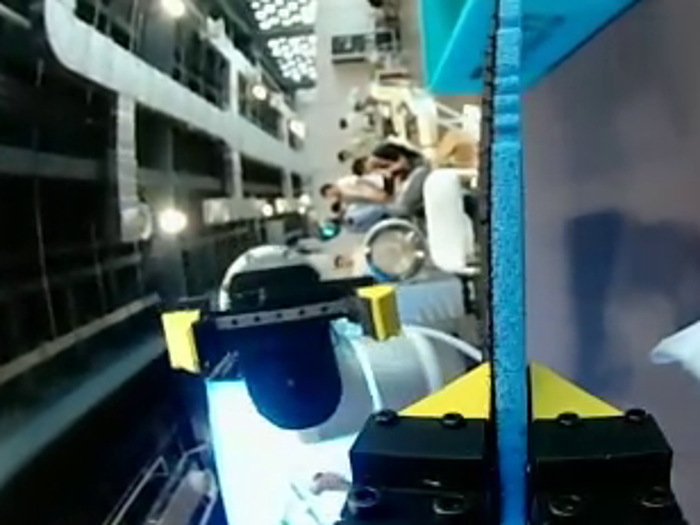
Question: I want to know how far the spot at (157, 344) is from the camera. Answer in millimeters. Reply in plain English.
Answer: The camera is separated from the spot at (157, 344) by 7650 mm.

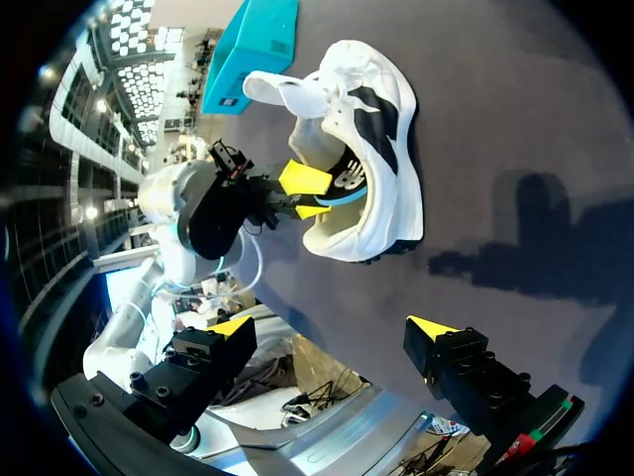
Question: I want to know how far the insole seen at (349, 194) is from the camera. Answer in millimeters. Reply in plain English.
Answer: The camera is separated from the insole seen at (349, 194) by 167 mm.

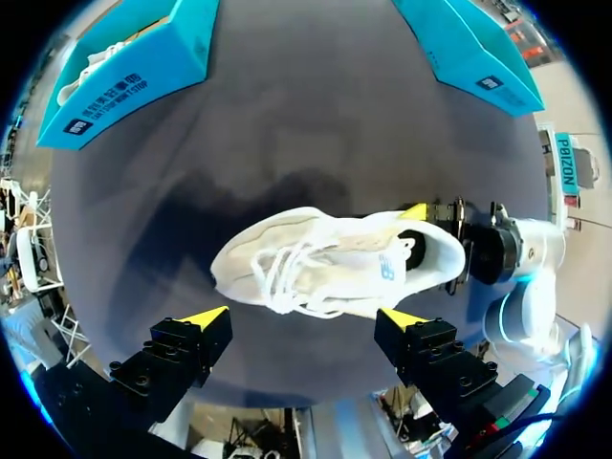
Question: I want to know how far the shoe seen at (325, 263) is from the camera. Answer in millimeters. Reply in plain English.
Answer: The camera is separated from the shoe seen at (325, 263) by 185 mm.

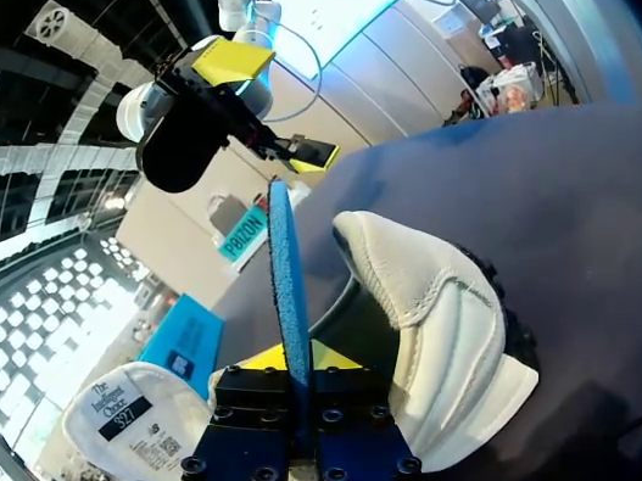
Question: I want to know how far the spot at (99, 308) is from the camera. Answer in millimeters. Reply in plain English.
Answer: The camera is separated from the spot at (99, 308) by 4220 mm.

